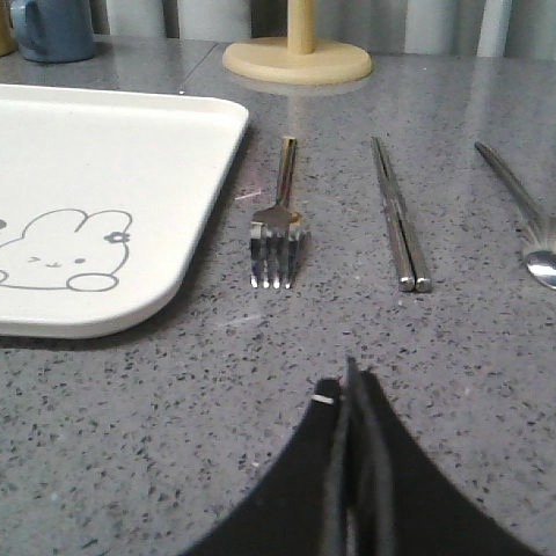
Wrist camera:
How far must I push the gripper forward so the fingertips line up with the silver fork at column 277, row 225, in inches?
6 inches.
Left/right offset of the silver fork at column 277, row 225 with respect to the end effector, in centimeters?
Left: 3 centimeters.
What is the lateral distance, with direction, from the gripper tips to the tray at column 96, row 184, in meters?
Left: 0.14 meters.
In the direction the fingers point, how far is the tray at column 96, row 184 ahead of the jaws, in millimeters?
218 millimeters.
